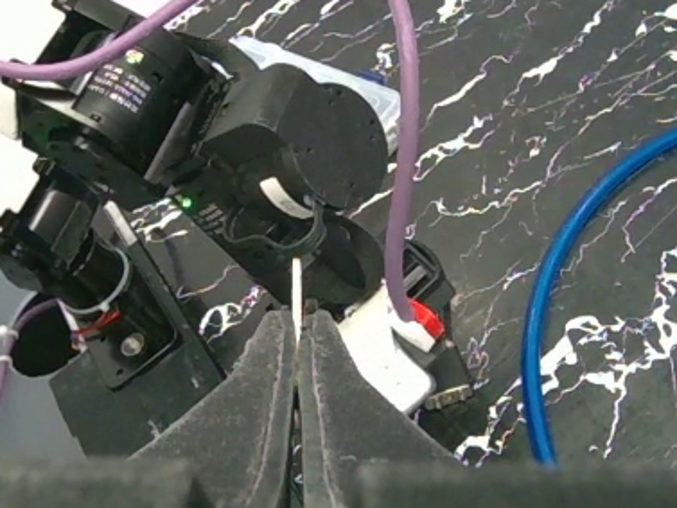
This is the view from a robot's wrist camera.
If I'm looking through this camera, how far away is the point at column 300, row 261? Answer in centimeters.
40.8 centimeters

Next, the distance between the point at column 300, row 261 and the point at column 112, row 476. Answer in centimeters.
37.5 centimeters

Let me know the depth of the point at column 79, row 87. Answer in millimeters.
340 millimeters

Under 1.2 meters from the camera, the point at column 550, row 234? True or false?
True

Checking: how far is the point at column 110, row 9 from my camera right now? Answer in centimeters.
35.8 centimeters

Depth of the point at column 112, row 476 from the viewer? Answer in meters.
0.033 meters

